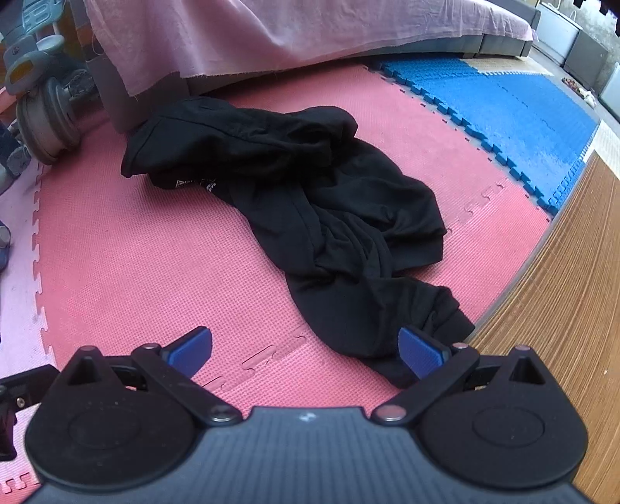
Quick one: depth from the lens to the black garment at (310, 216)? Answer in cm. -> roughly 35.9cm
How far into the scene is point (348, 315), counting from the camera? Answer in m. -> roughly 0.317m
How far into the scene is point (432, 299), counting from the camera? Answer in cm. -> roughly 31.5cm
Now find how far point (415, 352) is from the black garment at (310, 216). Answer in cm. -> roughly 27.2cm
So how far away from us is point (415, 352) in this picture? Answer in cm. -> roughly 10.6cm
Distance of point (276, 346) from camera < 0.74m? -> yes
